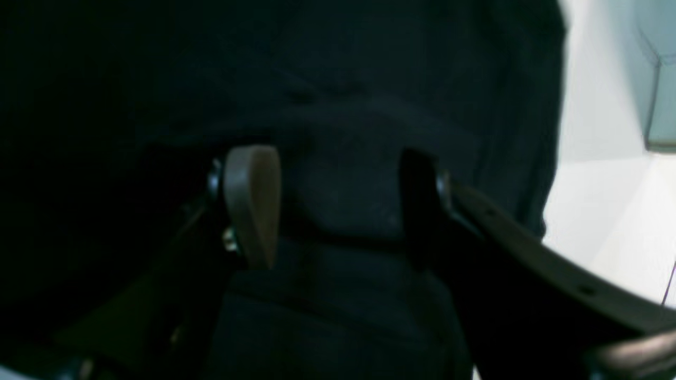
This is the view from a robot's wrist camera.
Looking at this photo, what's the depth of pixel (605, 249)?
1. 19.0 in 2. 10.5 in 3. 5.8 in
2.
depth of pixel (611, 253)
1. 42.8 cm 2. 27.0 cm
2.
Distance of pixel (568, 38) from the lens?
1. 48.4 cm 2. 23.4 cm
2.
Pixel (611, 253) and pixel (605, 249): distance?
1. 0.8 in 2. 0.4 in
2.
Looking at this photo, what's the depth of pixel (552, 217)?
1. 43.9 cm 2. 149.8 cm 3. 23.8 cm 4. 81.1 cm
3.
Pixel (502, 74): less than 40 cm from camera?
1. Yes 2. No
1.
